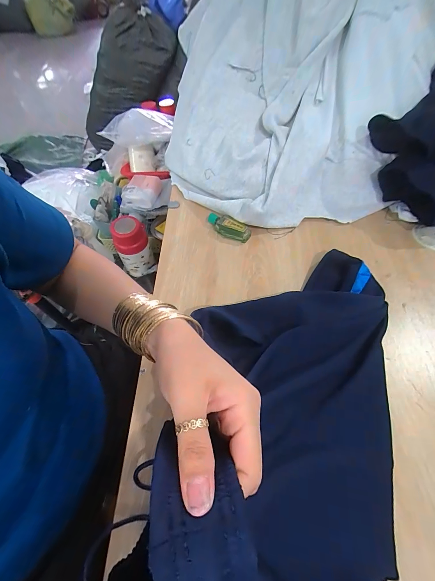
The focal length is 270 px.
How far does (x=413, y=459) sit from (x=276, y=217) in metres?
0.391

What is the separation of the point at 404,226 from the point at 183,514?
0.563m

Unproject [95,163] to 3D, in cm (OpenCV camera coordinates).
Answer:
(-89.4, -93.1, 195.6)

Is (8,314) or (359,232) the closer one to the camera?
(8,314)

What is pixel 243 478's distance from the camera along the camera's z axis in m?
0.144

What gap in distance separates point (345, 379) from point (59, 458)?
329 millimetres

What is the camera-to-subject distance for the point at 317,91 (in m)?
0.526

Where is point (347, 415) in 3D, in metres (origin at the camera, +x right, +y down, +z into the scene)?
(0.145, 0.139, 0.298)

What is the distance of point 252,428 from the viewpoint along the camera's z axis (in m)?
0.156

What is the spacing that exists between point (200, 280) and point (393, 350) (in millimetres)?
303

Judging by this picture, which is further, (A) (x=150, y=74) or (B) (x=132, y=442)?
(A) (x=150, y=74)

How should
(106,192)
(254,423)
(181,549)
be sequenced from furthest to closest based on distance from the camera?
1. (106,192)
2. (254,423)
3. (181,549)

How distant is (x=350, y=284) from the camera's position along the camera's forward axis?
411 mm

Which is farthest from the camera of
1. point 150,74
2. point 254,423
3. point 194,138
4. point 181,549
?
point 150,74

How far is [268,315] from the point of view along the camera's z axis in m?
0.380

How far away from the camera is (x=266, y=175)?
503 millimetres

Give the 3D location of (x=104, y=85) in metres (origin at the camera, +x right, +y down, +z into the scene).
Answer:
(-0.752, -1.358, 1.771)

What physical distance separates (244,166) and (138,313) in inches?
14.79

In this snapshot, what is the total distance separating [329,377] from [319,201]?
1.147 feet

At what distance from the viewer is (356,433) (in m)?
0.289

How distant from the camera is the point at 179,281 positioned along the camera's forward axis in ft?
1.499

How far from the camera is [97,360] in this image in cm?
41.8

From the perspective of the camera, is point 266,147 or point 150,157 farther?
point 150,157
